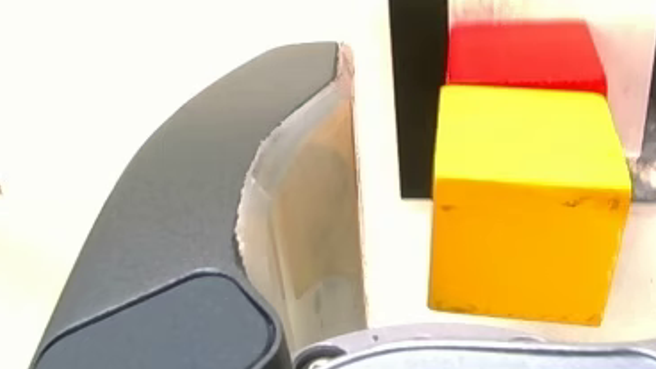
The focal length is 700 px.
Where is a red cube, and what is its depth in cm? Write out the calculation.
Location: (507, 52)
Edge pixels: (450, 46), (597, 58)
Size in pixels = √((597 - 450)² + (58 - 46)²) = 147 px
Actual size ≈ 4.0 cm
Distance from the camera = focal length × actual size / size in pixels = 700 × 4.0 / 147 = 19.0 cm
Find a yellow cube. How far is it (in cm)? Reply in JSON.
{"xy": [532, 172], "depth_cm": 14.7}
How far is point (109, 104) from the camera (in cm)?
24.8
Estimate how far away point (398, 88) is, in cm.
22.7
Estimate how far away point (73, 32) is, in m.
0.236
